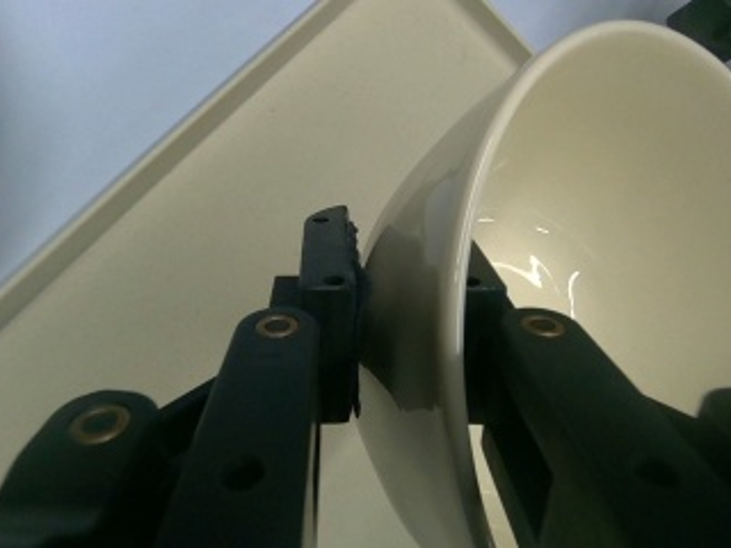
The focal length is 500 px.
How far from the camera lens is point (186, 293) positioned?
203 millimetres

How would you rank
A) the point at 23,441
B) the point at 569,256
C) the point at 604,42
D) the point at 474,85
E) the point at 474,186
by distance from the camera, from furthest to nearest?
the point at 474,85 → the point at 23,441 → the point at 569,256 → the point at 604,42 → the point at 474,186

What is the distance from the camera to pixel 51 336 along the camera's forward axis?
18.2 cm

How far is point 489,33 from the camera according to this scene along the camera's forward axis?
0.923 feet

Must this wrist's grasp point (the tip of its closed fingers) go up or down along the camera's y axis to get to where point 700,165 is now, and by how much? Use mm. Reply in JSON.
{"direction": "up", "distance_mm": 20}

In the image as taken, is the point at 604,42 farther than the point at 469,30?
No

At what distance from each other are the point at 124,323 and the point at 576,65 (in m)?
0.177

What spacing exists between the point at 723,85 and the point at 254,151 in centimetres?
17.2

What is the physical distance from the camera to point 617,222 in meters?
0.134

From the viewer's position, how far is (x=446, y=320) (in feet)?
0.211

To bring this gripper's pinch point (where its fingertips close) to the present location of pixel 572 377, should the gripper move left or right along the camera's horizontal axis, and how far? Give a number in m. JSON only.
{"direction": "right", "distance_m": 0.022}

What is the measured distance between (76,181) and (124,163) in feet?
0.066

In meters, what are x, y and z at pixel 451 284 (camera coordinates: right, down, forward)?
(0.011, 0.001, 0.065)

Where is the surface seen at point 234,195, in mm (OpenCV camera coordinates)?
(-58, -35, 217)

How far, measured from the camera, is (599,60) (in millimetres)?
97

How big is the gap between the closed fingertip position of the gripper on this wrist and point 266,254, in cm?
11.9

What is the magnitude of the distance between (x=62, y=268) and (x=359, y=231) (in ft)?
0.415

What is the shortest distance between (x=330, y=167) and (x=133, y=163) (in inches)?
3.42

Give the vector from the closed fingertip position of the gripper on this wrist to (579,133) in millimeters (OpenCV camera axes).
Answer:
(49, -28, 9)

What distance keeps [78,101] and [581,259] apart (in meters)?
0.201

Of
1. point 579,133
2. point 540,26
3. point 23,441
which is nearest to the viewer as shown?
point 579,133

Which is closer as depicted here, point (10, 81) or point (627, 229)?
point (627, 229)

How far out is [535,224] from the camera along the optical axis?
14.1cm

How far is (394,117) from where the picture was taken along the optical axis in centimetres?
25.4

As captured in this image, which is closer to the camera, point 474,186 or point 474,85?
point 474,186

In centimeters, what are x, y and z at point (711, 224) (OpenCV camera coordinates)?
(8.5, -1.2, 12.4)

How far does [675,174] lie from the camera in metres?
0.121
